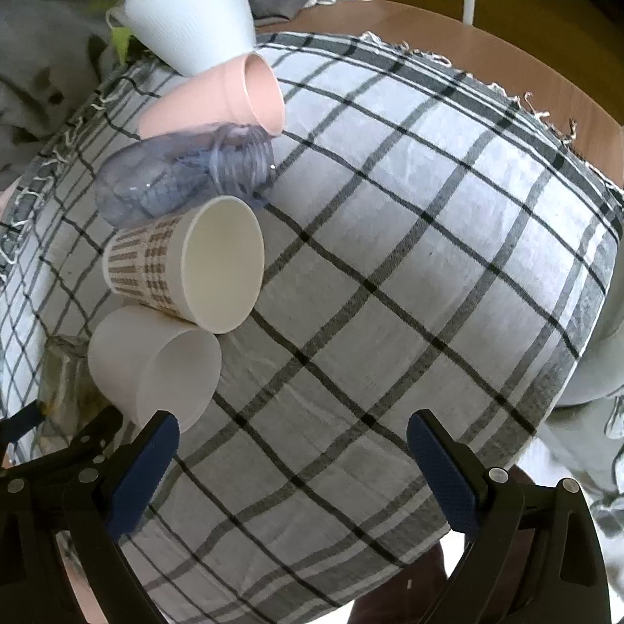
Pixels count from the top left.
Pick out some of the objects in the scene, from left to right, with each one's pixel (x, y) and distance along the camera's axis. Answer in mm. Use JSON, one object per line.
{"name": "clear plastic bottle", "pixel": [142, 182], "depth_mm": 150}
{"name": "white cup", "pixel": [145, 361], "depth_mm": 125}
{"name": "patterned paper cup", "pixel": [203, 266], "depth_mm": 135}
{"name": "pink cup", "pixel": [244, 90], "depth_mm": 138}

